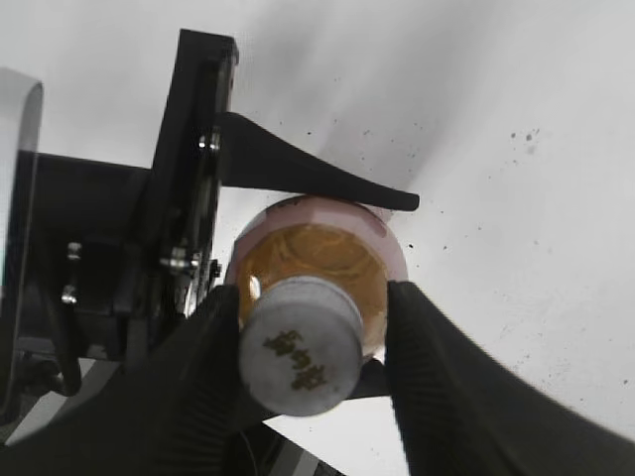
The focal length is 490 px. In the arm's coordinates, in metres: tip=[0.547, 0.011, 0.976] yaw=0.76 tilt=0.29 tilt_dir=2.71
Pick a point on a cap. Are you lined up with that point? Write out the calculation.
Cap: at (301, 346)
Spot straight below the gripper: (315, 322)
Gap right in the picture ≈ -0.001 m
Gap up in the picture ≈ 0.001 m
Picture right, in the arm's axes = (cos(yaw), sin(yaw)) = (cos(0.76), sin(0.76)) = (0.725, 0.689)
Picture up, in the arm's axes = (-sin(yaw), cos(yaw)) = (-0.689, 0.725)
Move = gap right × picture right + gap up × picture up = -0.001 × (0.725, 0.689) + 0.001 × (-0.689, 0.725) = (-0.001, 0.000) m
New position = tip + move = (0.547, 0.011) + (-0.001, 0.000) = (0.546, 0.011) m
Distance to move = √((-0.001)² + 0.000²) = 0.001 m
Lined up (within 0.02 m)? 0.001 < 0.02, so yes
